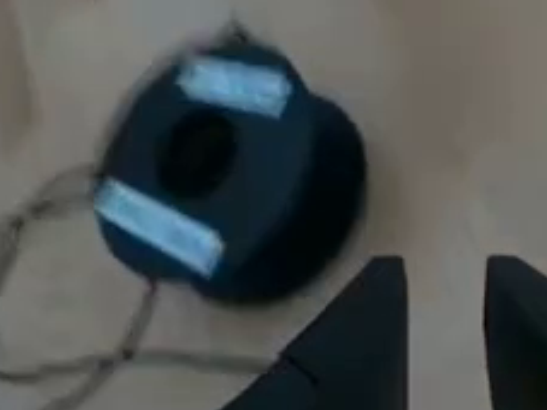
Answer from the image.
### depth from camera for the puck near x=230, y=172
approx. 19.4 cm

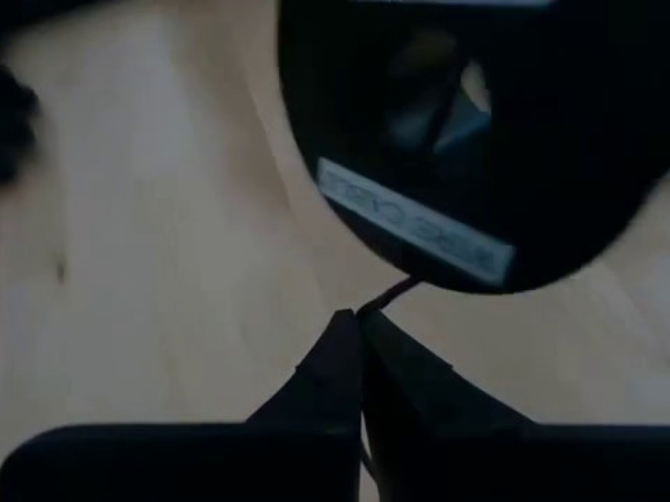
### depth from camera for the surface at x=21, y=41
approx. 34.5 cm

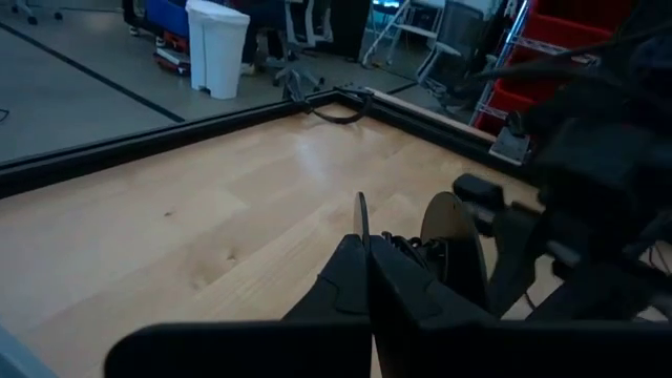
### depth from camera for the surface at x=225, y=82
approx. 270.8 cm

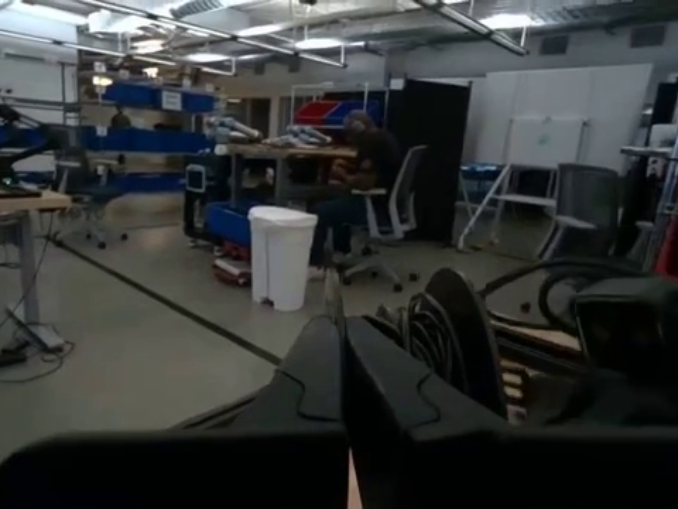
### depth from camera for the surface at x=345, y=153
approx. 355.6 cm

